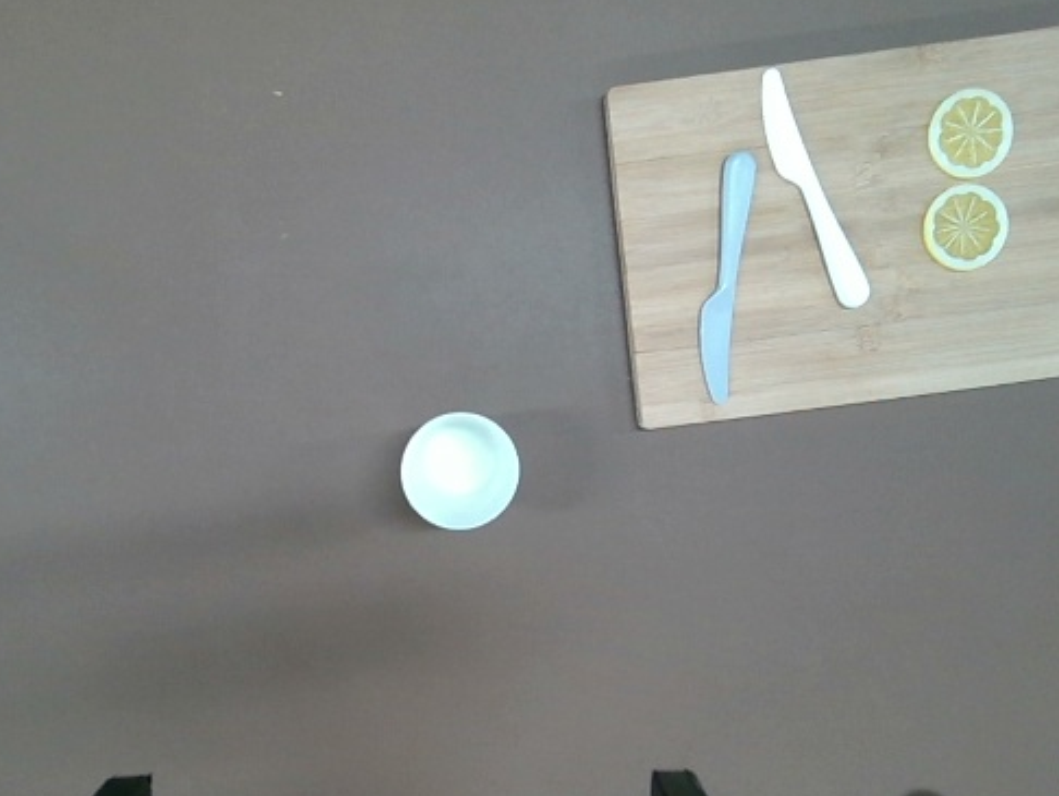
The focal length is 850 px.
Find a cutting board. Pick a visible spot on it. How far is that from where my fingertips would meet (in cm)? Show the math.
Where the fingertips would meet: at (402, 786), depth ≈ 16.4 cm
Cutting board: at (1007, 321), depth ≈ 60.5 cm
Ahead = object depth - fingertip depth = 60.5 - 16.4 = 44.1 cm
Right of the fingertips ≈ 40.8 cm
Down from the fingertips ≈ -17.3 cm
Total distance = √(ahead² + right² + down²) = √(44.1² + 40.8² + (-17.3)²) = 62.5 cm
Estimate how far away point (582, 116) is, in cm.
59.8
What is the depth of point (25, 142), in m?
0.60
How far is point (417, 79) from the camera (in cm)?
59.5
